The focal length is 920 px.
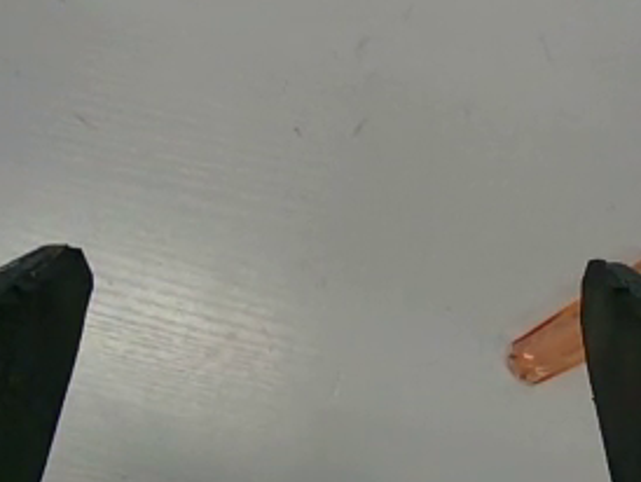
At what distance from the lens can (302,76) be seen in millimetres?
402

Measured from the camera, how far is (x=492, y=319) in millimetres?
393

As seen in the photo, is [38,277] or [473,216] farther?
[473,216]

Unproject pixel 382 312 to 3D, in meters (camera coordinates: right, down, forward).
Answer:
(0.026, 0.029, 0.388)

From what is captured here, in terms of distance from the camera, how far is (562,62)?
0.419 metres

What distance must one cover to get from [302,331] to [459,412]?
7.3cm

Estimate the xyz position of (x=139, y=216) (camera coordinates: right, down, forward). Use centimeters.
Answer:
(-7.4, -1.1, 38.2)

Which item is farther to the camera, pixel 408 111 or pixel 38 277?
pixel 408 111

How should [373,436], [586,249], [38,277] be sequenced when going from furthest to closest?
[586,249], [373,436], [38,277]

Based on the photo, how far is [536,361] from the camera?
381mm

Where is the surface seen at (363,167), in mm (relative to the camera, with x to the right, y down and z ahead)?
(19, -32, 398)

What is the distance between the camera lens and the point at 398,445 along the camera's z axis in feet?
1.242

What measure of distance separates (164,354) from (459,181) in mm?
145

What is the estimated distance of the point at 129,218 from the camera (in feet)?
1.252

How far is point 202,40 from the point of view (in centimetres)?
39.9

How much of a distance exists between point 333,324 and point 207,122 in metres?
0.101

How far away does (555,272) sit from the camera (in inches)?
15.74

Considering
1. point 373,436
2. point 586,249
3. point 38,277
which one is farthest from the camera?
point 586,249

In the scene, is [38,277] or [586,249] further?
[586,249]

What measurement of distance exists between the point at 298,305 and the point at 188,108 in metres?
0.096

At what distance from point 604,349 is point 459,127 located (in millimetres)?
280

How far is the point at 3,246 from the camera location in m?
0.374

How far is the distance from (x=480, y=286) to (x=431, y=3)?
13.2 centimetres
